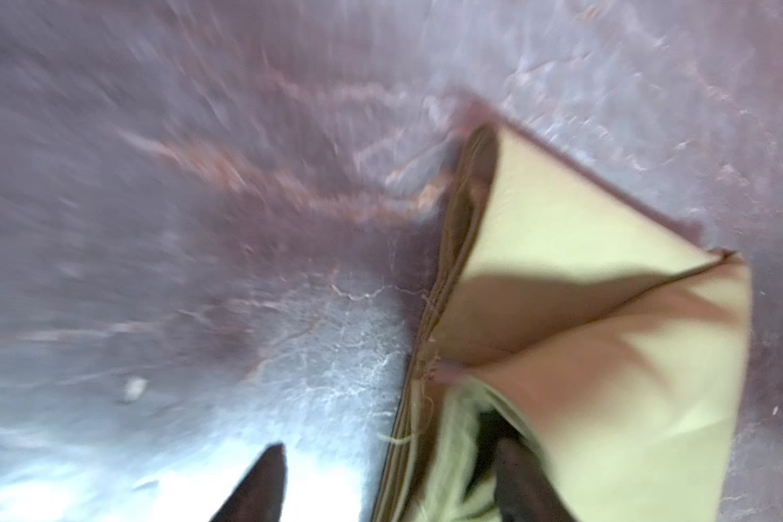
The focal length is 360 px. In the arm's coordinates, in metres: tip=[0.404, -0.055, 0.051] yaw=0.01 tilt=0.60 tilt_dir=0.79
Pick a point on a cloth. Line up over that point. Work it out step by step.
Cloth: at (582, 342)
Where the gripper would land: (342, 398)
Gap right in the picture ~ 0.073 m
Gap up in the picture ~ 0.020 m
Picture right, in the arm's axes = (cos(yaw), sin(yaw)) = (cos(0.01), sin(0.01)) = (1.000, 0.010)
Picture up, in the arm's axes = (-sin(yaw), cos(yaw)) = (-0.010, 1.000)
Move = gap right * picture right + gap up * picture up = 0.073 * (1.000, 0.010) + 0.020 * (-0.010, 1.000) = (0.073, 0.021) m
Target = tip + move = (0.404, -0.055) + (0.073, 0.021) = (0.477, -0.034) m
Length of the move = sqrt(0.073**2 + 0.021**2) = 0.076 m
Already lined up (within 0.02 m)? 0.076 >= 0.02, so no
